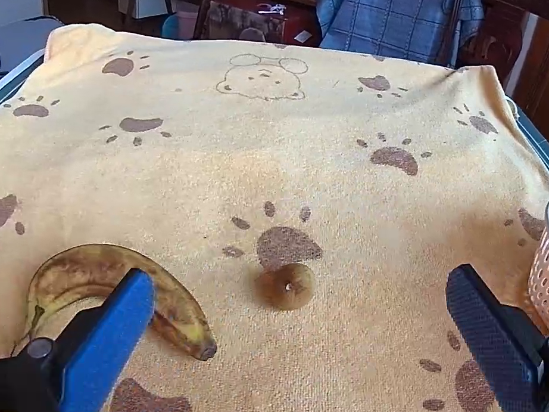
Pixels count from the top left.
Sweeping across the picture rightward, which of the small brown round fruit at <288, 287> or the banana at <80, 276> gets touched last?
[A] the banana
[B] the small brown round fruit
B

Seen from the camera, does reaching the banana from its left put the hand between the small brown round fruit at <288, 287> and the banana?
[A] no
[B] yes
A

